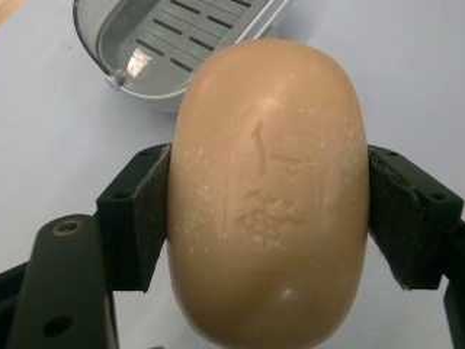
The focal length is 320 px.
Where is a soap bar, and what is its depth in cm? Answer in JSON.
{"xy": [269, 188], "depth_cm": 8.1}
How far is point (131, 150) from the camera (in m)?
0.204
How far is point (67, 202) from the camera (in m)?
0.199
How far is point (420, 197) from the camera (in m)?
0.076
